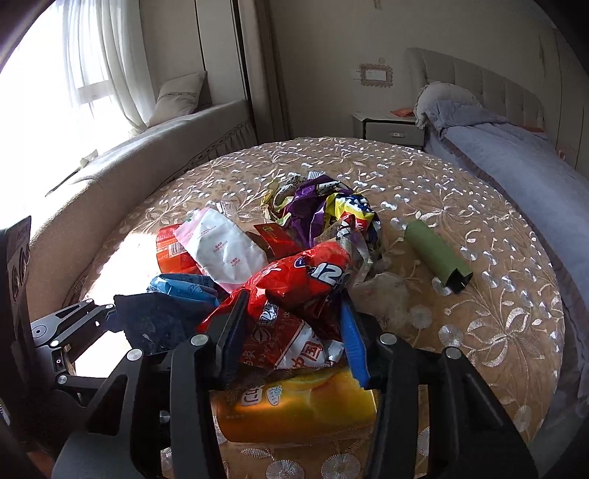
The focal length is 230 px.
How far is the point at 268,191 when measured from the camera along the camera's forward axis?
263mm

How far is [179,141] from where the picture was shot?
582 mm

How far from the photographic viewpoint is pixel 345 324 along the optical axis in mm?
96

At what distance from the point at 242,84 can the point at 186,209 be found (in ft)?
4.057

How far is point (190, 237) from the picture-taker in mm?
189

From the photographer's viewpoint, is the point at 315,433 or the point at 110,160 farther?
the point at 110,160

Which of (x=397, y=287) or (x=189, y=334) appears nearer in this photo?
(x=189, y=334)

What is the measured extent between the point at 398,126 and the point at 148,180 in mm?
1485

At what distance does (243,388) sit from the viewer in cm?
10.8

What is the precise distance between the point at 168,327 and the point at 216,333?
0.197ft

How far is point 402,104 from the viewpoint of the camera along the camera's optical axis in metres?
1.476

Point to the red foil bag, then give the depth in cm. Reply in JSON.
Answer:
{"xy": [294, 295], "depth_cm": 10.2}

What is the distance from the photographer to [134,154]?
0.410 m

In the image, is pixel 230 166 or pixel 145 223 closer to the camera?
pixel 145 223

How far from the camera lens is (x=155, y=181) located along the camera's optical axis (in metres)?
0.480

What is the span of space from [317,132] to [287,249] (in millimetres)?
1796

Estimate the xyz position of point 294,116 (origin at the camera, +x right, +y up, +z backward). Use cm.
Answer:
(1.1, 101.9, -163.9)

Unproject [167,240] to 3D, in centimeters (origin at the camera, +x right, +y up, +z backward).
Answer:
(-13.8, 0.2, -22.2)
